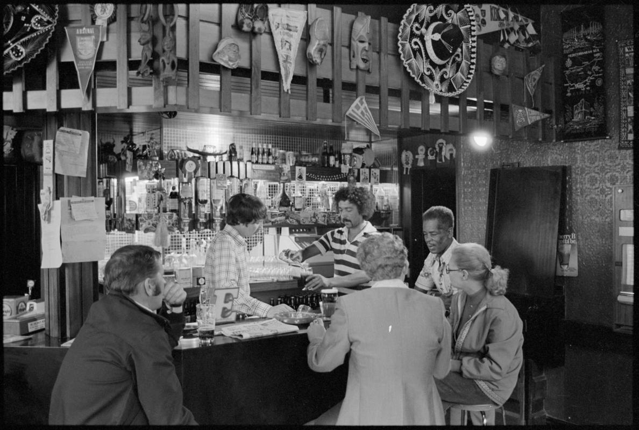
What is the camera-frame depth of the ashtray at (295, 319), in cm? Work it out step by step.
Edges: (275, 316), (321, 318)
Physical size parallel to the image plane ~ 30.4 cm
Apparent size = sqrt((321 - 275)**2 + (318 - 316)**2) = 46 px
Focal length ~ 530 px
Depth = focal length * physical size / apparent size = 530 * 30.4 / 46 = 350.3 cm
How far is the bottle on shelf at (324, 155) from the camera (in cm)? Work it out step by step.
Edges: (325, 141), (324, 167)
Physical size parallel to the image plane ~ 33.5 cm
Apparent size = sqrt((325 - 324)**2 + (167 - 141)**2) = 26 px
Depth = focal length * physical size / apparent size = 530 * 33.5 / 26 = 682.9 cm
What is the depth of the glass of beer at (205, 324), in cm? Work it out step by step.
Edges: (206, 303), (206, 345)
Physical size parallel to the image plane ~ 23.8 cm
Apparent size = 345 - 303 = 42 px
Depth = focal length * physical size / apparent size = 530 * 23.8 / 42 = 300.3 cm
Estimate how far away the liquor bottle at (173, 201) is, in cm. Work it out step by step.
Edges: (173, 185), (173, 212)
Physical size parallel to the image plane ~ 29.5 cm
Apparent size = 212 - 185 = 27 px
Depth = focal length * physical size / apparent size = 530 * 29.5 / 27 = 579.1 cm
